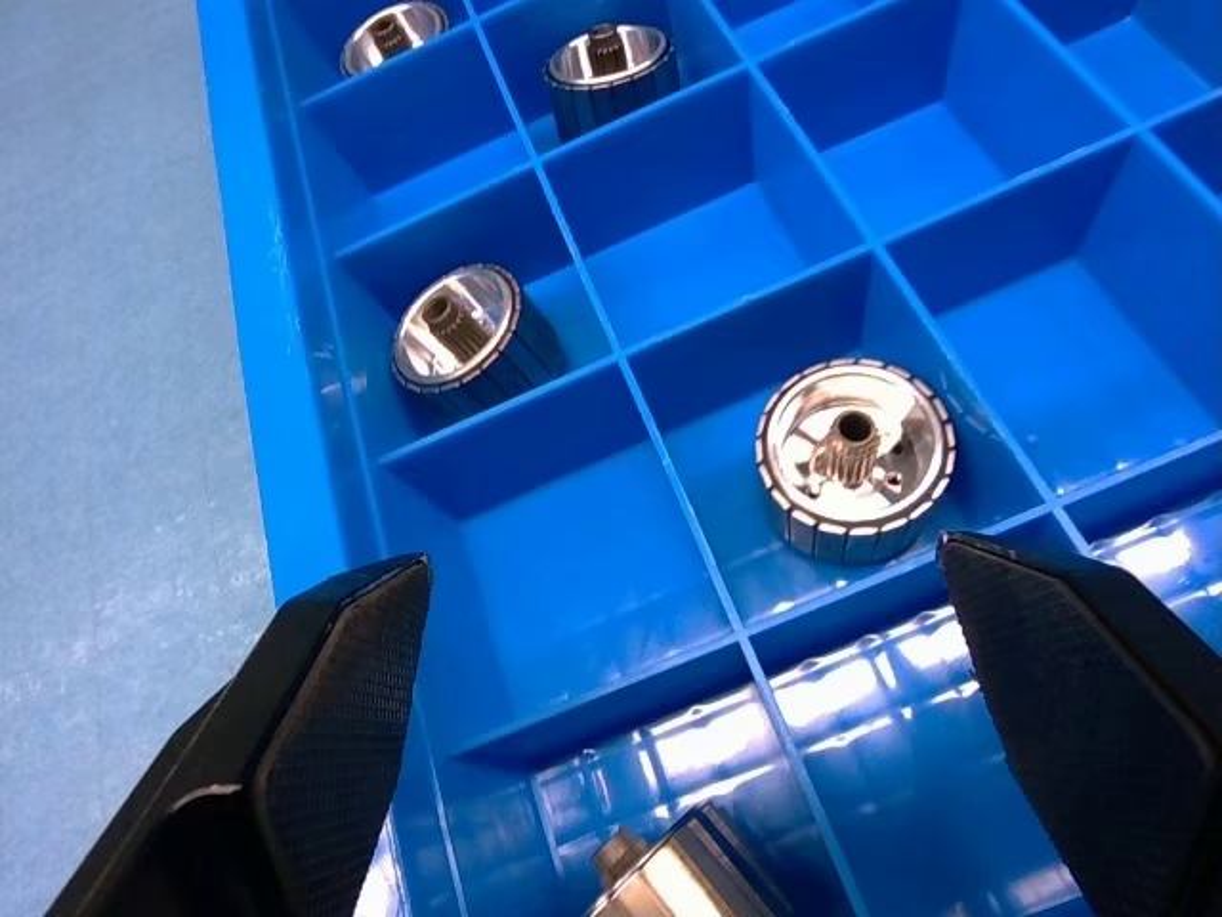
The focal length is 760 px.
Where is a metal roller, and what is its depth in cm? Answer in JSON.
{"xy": [854, 438], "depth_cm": 14.1}
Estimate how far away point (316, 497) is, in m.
0.124
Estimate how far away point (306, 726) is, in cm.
6.6
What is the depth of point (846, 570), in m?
0.150
